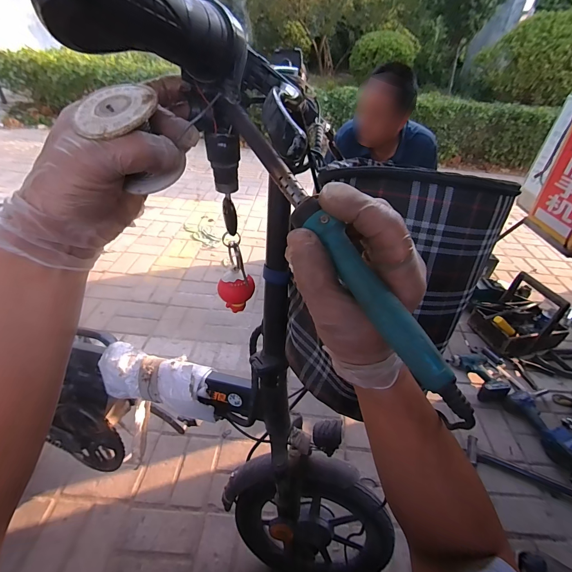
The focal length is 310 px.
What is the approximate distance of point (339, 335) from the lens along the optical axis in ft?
0.637

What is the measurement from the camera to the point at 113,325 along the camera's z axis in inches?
52.40

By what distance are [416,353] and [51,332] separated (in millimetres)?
252

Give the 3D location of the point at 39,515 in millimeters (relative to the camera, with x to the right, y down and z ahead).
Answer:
(-629, 592, 815)

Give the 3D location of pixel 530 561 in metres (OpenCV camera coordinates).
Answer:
(0.576, 0.650, 0.689)

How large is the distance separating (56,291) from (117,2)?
18.1 centimetres

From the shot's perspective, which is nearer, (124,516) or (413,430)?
(413,430)

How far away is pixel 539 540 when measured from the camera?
809mm

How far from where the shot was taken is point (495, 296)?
1404mm

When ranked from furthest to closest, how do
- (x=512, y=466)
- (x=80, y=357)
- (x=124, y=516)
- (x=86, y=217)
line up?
(x=512, y=466)
(x=124, y=516)
(x=80, y=357)
(x=86, y=217)

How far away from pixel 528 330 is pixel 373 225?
149.2 cm

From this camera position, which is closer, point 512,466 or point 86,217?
point 86,217

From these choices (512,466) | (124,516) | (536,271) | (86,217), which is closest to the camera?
(86,217)

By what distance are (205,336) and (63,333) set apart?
1.092 meters

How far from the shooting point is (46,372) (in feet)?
0.778

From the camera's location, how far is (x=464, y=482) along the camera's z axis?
257 mm

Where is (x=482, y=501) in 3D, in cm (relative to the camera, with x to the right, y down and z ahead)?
(17.5, 19.2, 26.3)

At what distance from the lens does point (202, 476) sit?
901mm

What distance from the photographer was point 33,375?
22.8 centimetres

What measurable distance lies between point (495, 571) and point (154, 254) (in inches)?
71.61

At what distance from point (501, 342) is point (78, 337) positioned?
57.60 inches

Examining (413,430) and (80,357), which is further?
(80,357)

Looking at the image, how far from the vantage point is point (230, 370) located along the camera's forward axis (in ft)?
3.873
